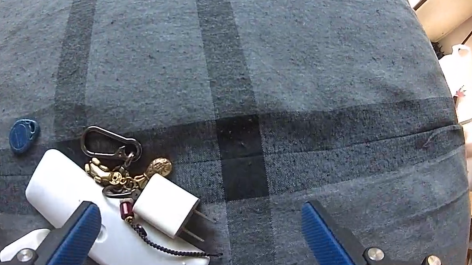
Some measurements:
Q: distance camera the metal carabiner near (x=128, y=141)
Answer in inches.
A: 6.1 inches.
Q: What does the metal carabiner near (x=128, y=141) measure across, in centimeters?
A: 1.8 centimeters.
